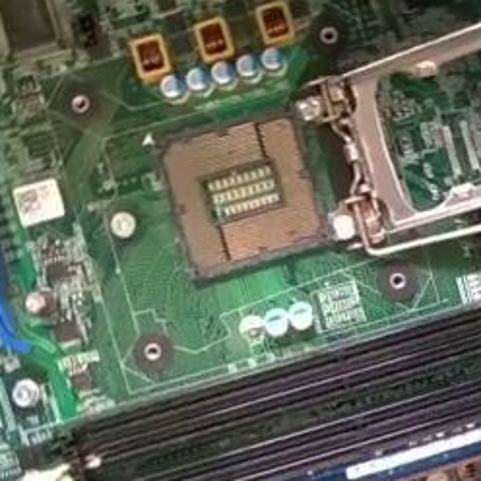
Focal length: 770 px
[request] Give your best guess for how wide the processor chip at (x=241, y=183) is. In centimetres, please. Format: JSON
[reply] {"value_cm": 4.0}
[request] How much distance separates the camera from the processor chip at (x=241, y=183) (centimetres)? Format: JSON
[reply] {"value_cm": 22.3}
